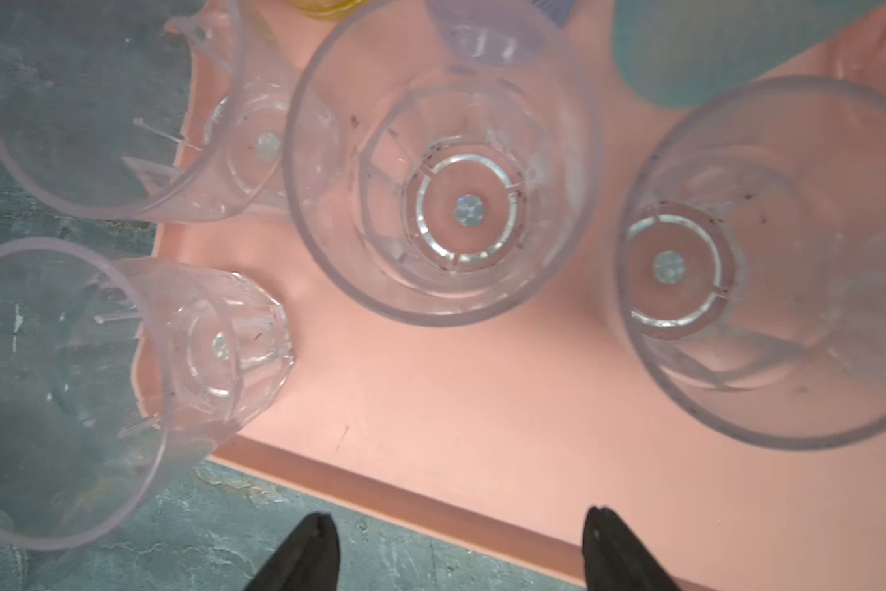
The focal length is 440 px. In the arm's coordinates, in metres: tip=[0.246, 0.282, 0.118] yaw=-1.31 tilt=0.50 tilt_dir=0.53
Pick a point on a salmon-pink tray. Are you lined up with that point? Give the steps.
Salmon-pink tray: pixel (848, 555)
Going straight down, the gripper lands at: (487, 402)
Gap right in the picture ≈ 0.152 m
Gap up in the picture ≈ -0.058 m
Picture right, in the arm's axes = (cos(yaw), sin(yaw)) = (cos(-1.31), sin(-1.31)) = (0.258, -0.966)
Picture up, in the arm's axes = (-sin(yaw), cos(yaw)) = (0.966, 0.258)
Move = gap right × picture right + gap up × picture up = 0.152 × (0.258, -0.966) + (-0.058) × (0.966, 0.258) = (-0.017, -0.162) m
Goal = tip + move = (0.246, 0.282) + (-0.017, -0.162) = (0.229, 0.120) m
Distance to move = √((-0.017)² + (-0.162)²) = 0.163 m
Lined up (within 0.02 m)? 0.163 ≥ 0.02, so no
